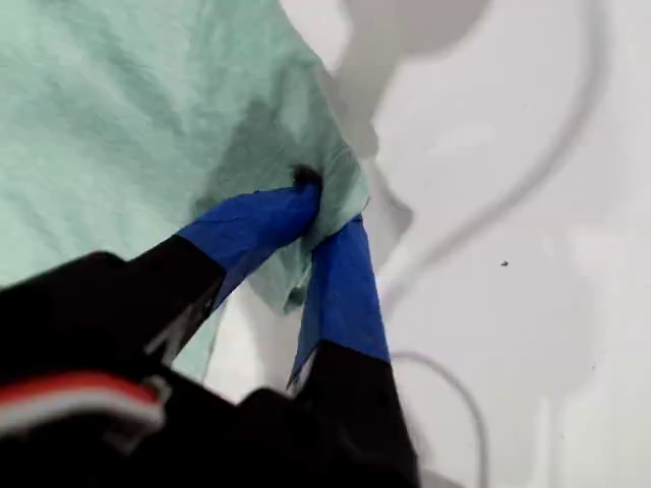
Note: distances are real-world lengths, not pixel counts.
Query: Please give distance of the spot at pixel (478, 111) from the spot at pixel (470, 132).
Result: 0.008 m or so.
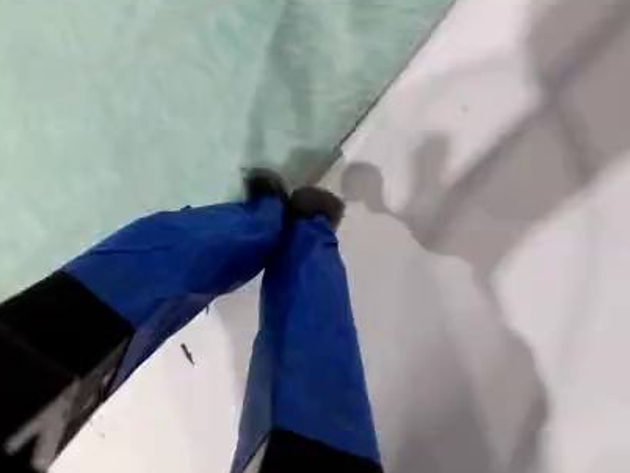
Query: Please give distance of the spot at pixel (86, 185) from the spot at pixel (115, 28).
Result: 0.046 m or so.
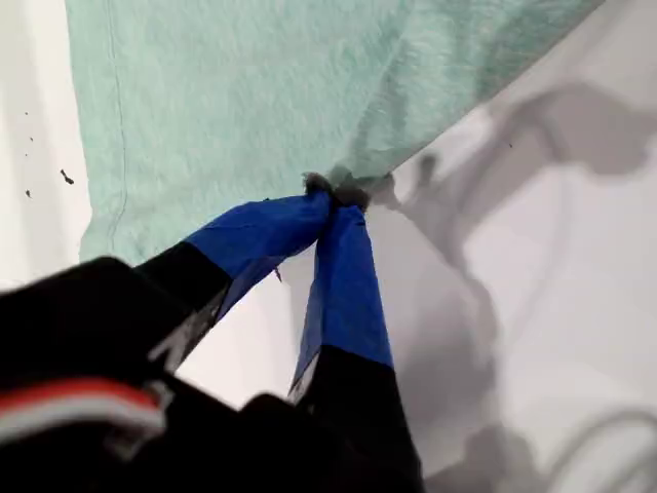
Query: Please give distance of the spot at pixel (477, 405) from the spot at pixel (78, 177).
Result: 0.220 m or so.
